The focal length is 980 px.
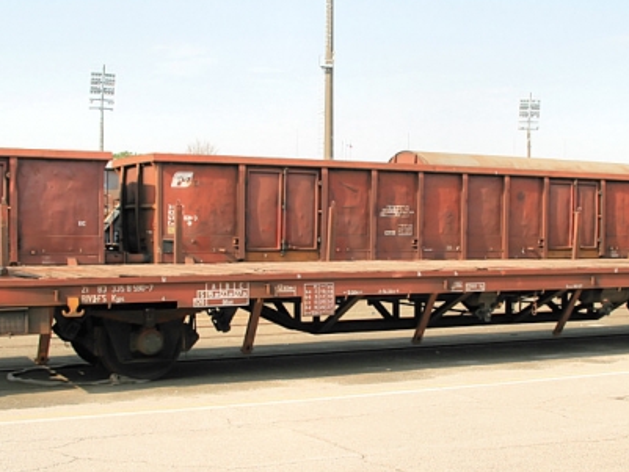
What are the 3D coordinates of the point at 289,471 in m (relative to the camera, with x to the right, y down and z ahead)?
(-0.18, 1.65, 6.84)

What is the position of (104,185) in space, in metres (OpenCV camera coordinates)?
(-3.22, -0.76, 15.33)

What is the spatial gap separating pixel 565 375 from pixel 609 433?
3361 millimetres

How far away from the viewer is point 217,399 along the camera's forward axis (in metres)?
9.87

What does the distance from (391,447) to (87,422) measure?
276 cm

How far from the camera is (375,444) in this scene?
7.71m

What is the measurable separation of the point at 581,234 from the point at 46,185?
933 centimetres

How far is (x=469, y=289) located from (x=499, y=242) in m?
4.55

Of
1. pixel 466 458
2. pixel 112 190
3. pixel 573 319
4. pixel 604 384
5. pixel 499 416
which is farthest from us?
pixel 112 190

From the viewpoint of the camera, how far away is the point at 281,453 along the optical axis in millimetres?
7394

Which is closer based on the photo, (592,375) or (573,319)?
(592,375)

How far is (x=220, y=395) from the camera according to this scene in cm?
1006

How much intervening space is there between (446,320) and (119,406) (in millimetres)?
5104

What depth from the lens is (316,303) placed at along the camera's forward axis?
11.3m

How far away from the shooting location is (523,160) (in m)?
26.8

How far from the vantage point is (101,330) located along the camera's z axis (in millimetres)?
10819

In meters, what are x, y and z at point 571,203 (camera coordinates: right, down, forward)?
(4.66, -0.60, 17.59)

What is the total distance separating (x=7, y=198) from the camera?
1503 centimetres

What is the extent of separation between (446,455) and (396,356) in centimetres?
602

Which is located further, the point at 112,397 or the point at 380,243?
the point at 380,243

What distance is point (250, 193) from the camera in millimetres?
15238

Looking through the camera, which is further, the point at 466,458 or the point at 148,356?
the point at 148,356

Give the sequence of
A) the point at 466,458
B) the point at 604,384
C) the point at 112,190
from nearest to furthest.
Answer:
the point at 466,458 < the point at 604,384 < the point at 112,190
